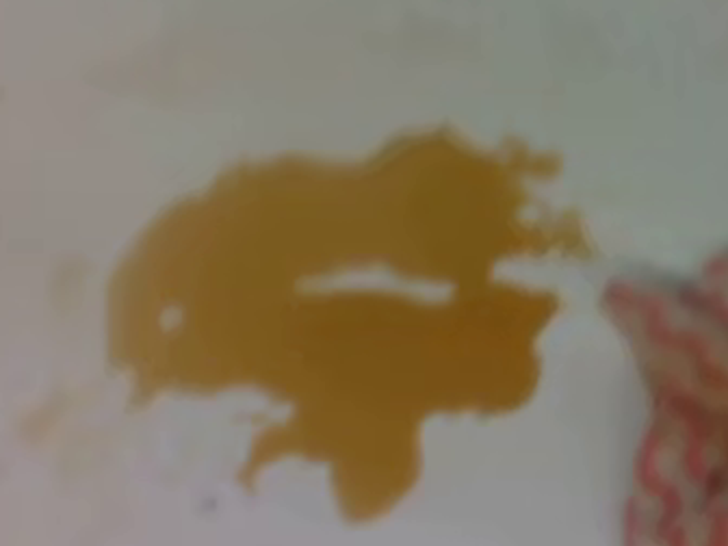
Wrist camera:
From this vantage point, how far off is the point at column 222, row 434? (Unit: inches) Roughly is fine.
About 18 inches
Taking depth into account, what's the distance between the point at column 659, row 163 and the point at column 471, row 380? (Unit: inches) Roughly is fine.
About 4 inches
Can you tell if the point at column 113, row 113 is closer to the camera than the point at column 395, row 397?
No
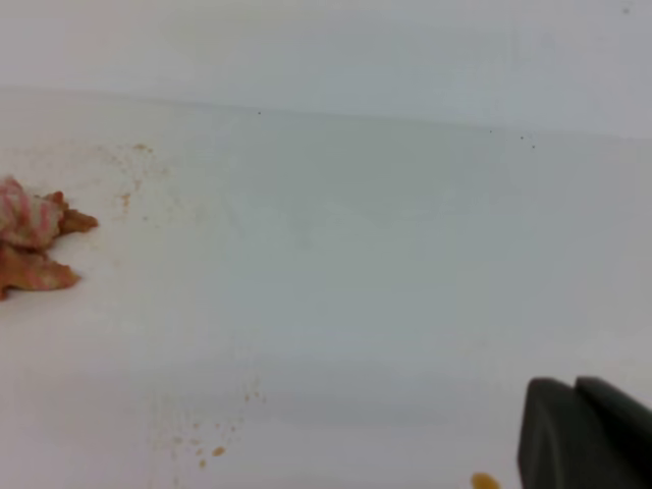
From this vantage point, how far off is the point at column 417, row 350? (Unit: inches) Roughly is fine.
About 14 inches
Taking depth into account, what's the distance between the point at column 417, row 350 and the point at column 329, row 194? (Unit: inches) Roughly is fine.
About 7 inches
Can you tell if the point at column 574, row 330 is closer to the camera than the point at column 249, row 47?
Yes
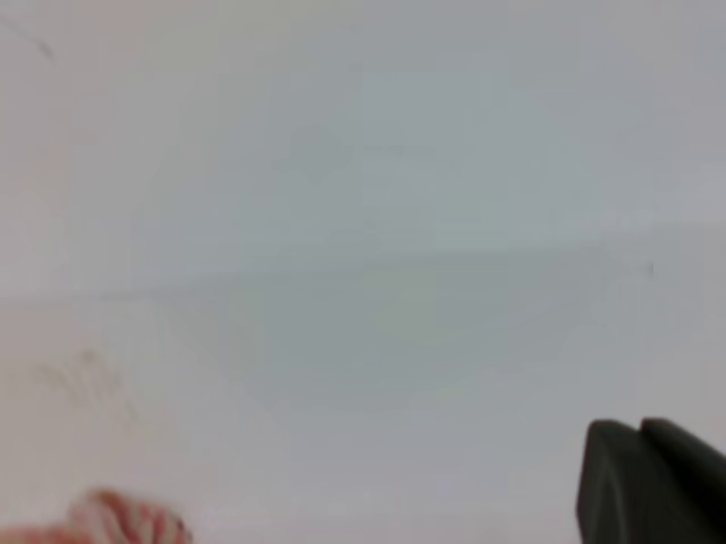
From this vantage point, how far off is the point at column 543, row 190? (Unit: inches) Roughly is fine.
About 24 inches
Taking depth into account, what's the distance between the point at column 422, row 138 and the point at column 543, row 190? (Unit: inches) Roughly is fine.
About 5 inches
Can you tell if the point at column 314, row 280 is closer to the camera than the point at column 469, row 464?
No
